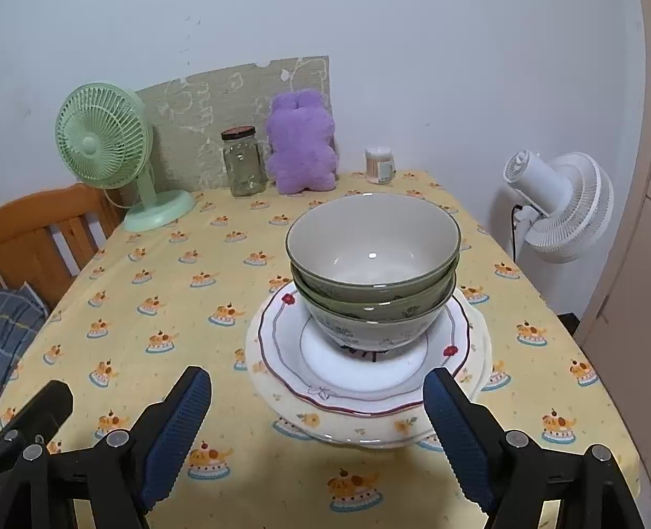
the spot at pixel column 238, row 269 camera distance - 43.6cm
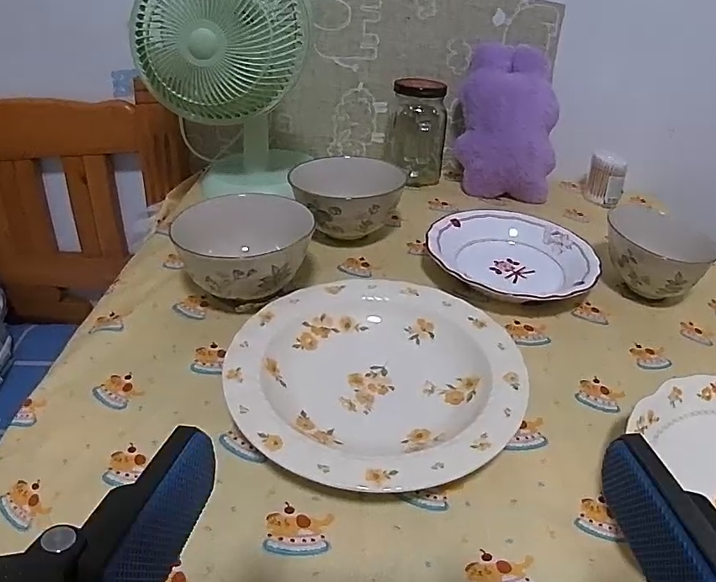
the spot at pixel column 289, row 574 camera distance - 24.5cm
